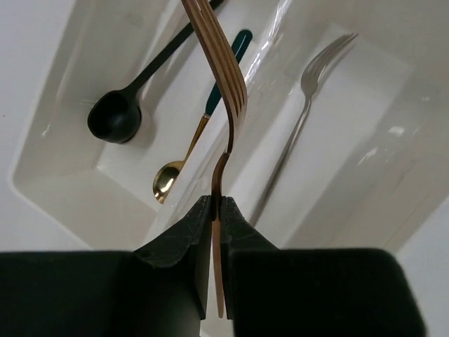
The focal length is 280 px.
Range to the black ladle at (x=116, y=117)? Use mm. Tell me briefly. Around 250 millimetres.
